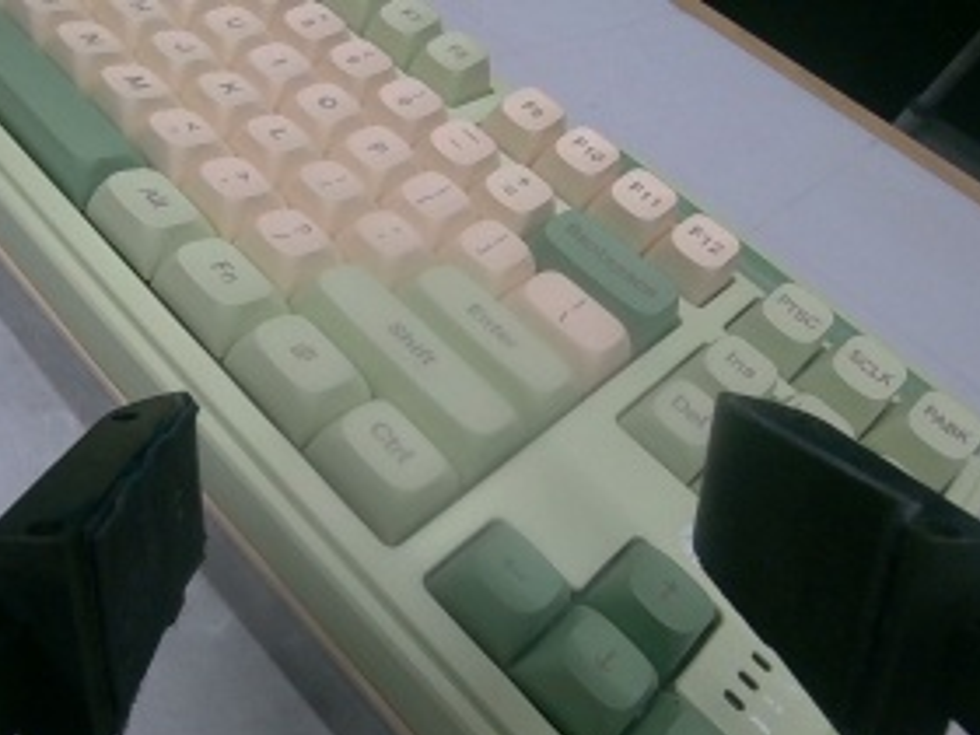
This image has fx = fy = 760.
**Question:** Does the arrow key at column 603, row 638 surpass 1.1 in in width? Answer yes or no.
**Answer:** no

